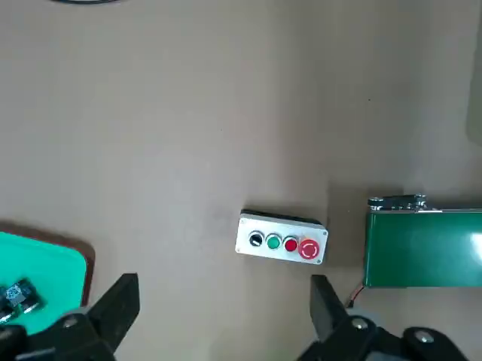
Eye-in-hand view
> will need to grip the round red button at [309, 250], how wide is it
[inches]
1.5 inches
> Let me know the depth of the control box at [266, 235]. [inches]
21.9 inches
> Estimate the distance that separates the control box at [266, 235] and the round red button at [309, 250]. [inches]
3.2 inches
